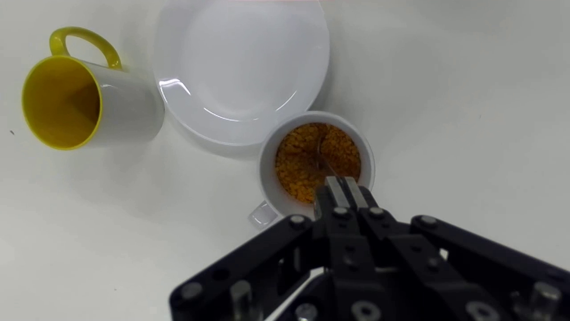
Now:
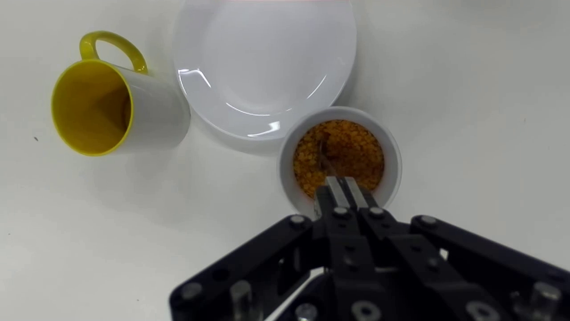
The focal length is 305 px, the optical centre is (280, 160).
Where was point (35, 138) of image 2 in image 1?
[12, 132]
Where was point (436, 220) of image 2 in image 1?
on the gripper
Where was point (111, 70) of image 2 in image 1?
[81, 66]
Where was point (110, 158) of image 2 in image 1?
[86, 152]
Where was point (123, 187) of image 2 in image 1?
[99, 180]
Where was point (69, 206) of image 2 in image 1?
[47, 199]
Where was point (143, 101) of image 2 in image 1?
[112, 97]
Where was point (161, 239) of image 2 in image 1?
[137, 230]
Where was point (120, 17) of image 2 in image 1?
[94, 12]
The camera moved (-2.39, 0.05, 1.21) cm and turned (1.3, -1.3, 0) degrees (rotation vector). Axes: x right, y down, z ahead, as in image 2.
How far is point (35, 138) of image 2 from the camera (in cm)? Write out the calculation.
In image 1: (12, 132)
Lens distortion: small
Corrected for the turn = (12, 132) rotated by (-1.3, 1.3, 0) degrees = (24, 139)
Parallax in x = 24 - 35 = -11 px
Pixels from centre = 24 - 280 = -256 px
Depth = (focal length · move right - pixels from centre · move ahead) / parallax = (305 · (-2.39) - (-256) · 1.21) / (-11) = (-728.95 - (-309.76)) / (-11) = -419.19 / (-11) = 38.1 cm
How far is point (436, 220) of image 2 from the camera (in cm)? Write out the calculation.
In image 1: it moves with the camera, so can't triangulate
Depth ≈ 12.1 cm
